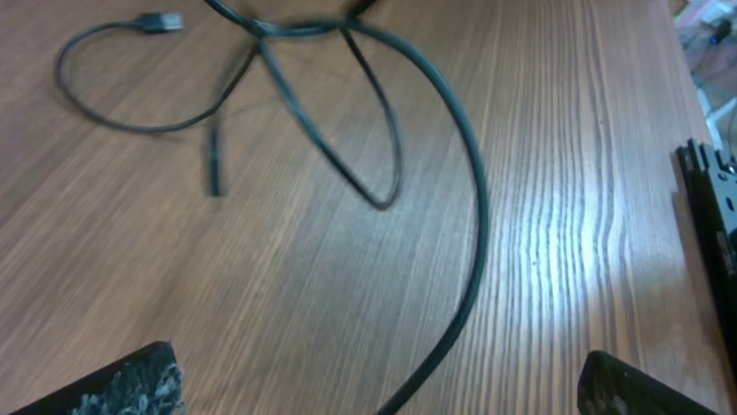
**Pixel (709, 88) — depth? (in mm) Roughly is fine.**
2122 mm

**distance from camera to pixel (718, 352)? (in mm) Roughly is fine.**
317 mm

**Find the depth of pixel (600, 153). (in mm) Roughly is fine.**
413 mm

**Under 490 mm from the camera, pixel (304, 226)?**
Yes

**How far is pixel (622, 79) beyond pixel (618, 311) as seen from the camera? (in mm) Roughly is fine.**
186 mm

